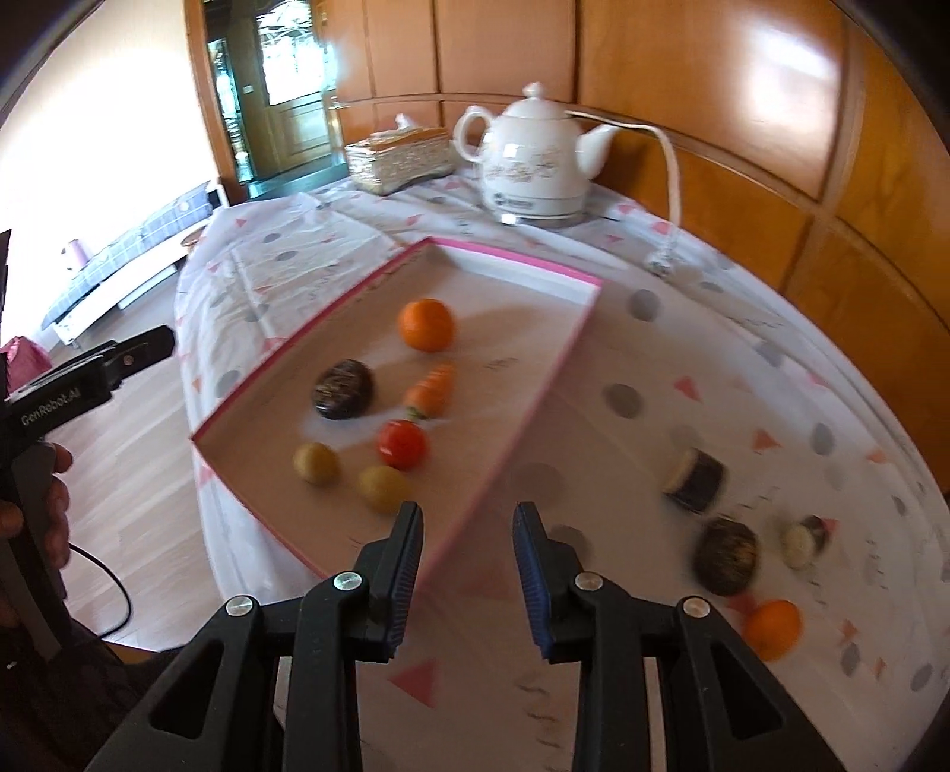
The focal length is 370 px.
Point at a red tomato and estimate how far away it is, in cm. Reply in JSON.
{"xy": [402, 445], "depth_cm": 20.3}
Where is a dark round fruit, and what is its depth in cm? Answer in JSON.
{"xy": [343, 389], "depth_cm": 22.9}
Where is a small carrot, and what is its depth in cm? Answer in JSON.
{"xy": [432, 391], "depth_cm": 23.1}
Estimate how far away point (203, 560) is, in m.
0.688
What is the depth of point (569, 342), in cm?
23.8
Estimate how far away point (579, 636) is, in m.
0.063
